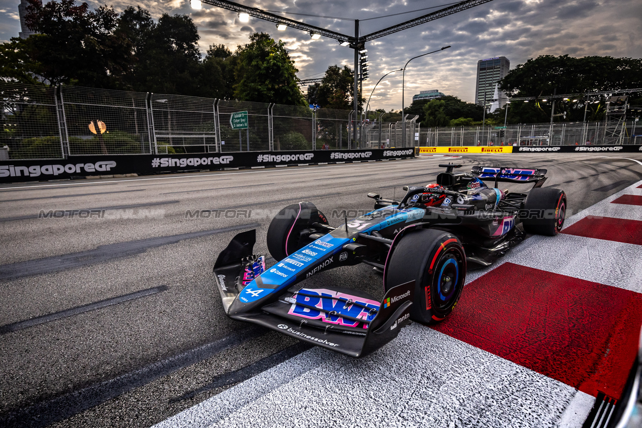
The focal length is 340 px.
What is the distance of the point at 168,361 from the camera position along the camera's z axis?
6.52ft

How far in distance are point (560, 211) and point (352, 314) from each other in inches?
156

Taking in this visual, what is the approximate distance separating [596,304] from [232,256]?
2.91 meters

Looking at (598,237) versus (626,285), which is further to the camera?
(598,237)

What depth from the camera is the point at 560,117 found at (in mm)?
57250

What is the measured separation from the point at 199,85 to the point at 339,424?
46606 millimetres

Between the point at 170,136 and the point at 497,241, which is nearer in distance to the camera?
the point at 497,241

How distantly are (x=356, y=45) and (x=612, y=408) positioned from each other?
24978mm

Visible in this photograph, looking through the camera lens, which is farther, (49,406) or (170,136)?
(170,136)

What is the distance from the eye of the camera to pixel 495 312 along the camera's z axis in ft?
8.36

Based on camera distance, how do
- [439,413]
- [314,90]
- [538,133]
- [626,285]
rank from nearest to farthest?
[439,413] → [626,285] → [538,133] → [314,90]

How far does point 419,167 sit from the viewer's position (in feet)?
52.0

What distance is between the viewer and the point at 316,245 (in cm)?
264

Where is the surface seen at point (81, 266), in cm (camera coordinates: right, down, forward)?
(-249, 55, 358)

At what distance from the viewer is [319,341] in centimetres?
183

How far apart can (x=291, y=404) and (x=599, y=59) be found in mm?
72117

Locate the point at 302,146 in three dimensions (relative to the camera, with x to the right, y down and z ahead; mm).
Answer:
(-1043, -3739, 18984)

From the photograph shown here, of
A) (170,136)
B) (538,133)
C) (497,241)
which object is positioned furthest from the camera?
(538,133)

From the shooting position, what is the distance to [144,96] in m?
13.7

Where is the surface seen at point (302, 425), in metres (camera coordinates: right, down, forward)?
(-0.08, 0.94, 1.53)

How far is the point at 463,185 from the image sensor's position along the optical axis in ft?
15.1

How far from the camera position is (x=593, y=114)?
54.3 metres

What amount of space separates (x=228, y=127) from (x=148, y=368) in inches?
605
